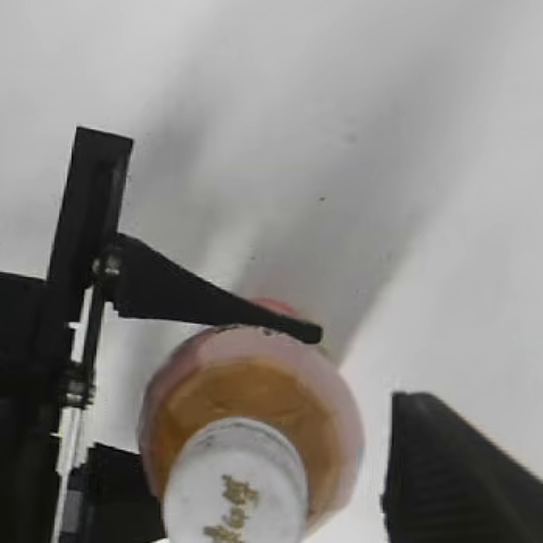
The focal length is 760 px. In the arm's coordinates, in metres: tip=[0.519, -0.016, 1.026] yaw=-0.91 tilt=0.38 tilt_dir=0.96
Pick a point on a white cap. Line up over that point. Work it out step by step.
White cap: at (235, 489)
Spot straight below the gripper: (232, 371)
Offset right in the image ≈ 0.004 m
Offset up in the image ≈ -0.017 m
Image right, in the arm's axes = (cos(yaw), sin(yaw)) = (cos(-0.91), sin(-0.91)) = (0.614, -0.790)
Image up, in the arm's axes = (-sin(yaw), cos(yaw)) = (0.790, 0.614)
Move = offset right · image right + offset up · image up = 0.004 · (0.614, -0.790) + (-0.017) · (0.790, 0.614) = (-0.011, -0.014) m
New position = tip + move = (0.519, -0.016) + (-0.011, -0.014) = (0.508, -0.030) m
Length of the move = √((-0.011)² + (-0.014)²) = 0.018 m
Lined up already (within 0.02 m)? 0.018 < 0.02, so yes
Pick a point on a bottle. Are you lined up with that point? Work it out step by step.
Bottle: at (249, 430)
Spot straight below the gripper: (232, 371)
Offset right in the image ≈ 0.006 m
Offset up in the image ≈ -0.007 m
Image right, in the arm's axes = (cos(yaw), sin(yaw)) = (cos(-0.91), sin(-0.91)) = (0.614, -0.790)
Image up, in the arm's axes = (-sin(yaw), cos(yaw)) = (0.790, 0.614)
Move = offset right · image right + offset up · image up = 0.006 · (0.614, -0.790) + (-0.007) · (0.790, 0.614) = (-0.002, -0.009) m
New position = tip + move = (0.519, -0.016) + (-0.002, -0.009) = (0.517, -0.025) m
Length of the move = √((-0.002)² + (-0.009)²) = 0.009 m
Lined up (within 0.02 m)? 0.009 < 0.02, so yes
